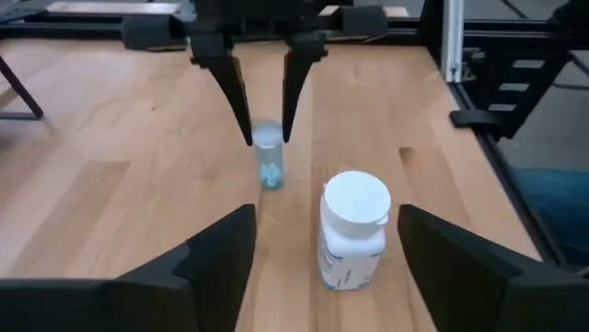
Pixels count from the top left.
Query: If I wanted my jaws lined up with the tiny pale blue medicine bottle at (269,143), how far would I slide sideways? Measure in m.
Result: 0.033 to the left
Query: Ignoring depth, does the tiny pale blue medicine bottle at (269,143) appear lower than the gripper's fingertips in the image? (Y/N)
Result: N
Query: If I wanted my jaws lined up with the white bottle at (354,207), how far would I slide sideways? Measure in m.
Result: 0.022 to the right
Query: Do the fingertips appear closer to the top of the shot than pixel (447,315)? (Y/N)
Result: Y
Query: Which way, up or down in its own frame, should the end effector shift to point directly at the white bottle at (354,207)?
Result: down
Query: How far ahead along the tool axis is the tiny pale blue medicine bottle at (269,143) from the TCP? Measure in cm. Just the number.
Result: 13.4
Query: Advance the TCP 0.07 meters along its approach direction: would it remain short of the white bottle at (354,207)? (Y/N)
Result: N
